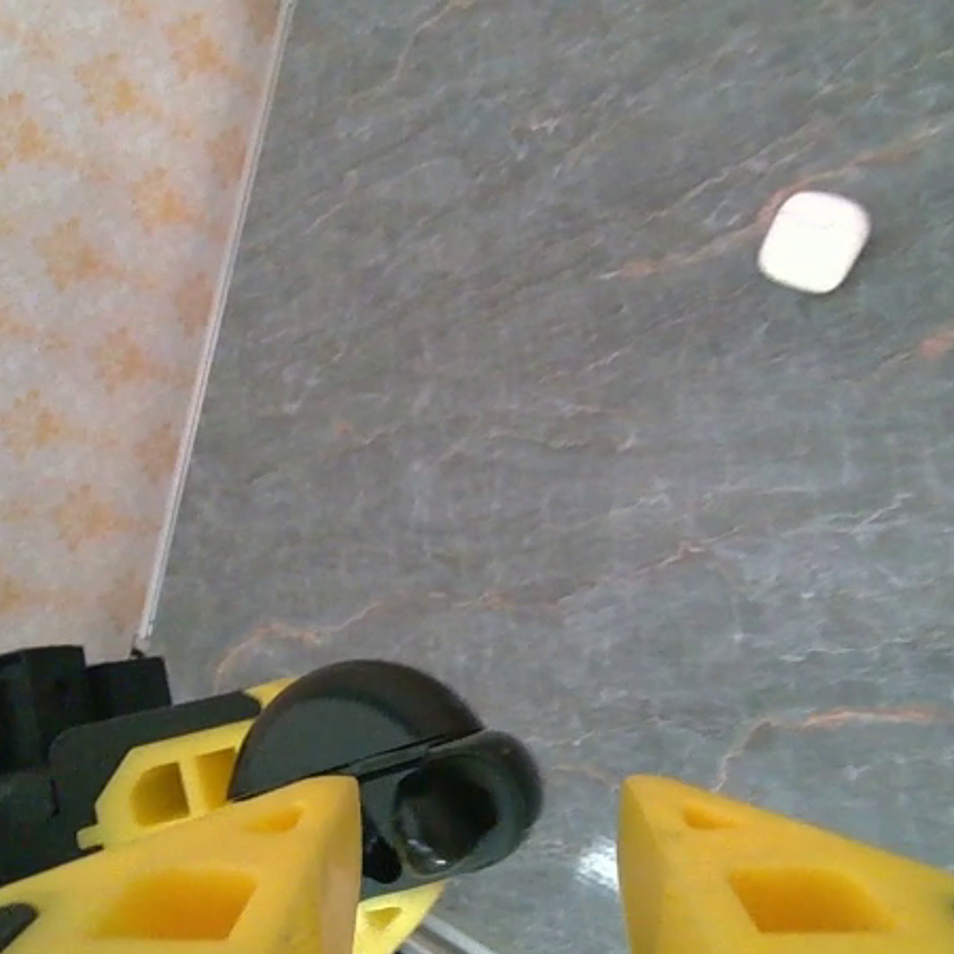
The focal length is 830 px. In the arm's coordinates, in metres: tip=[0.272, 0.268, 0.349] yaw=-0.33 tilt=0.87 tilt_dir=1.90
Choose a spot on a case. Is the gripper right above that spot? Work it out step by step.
Case: at (437, 802)
Going straight down, the gripper lands at: (943, 704)
Offset right in the image ≈ -0.028 m
Offset up in the image ≈ -0.005 m
Image right, in the arm's axes = (cos(yaw), sin(yaw)) = (cos(-0.33), sin(-0.33)) = (0.946, -0.324)
Image up, in the arm's axes = (-sin(yaw), cos(yaw)) = (0.324, 0.946)
Move = offset right * image right + offset up * image up = -0.028 * (0.946, -0.324) + (-0.005) * (0.324, 0.946) = (-0.028, 0.004) m
New position = tip + move = (0.272, 0.268) + (-0.028, 0.004) = (0.244, 0.272) m
Distance to move = sqrt((-0.028)^2 + 0.004^2) = 0.028 m
Lined up (within 0.02 m)? 0.028 >= 0.02, so no
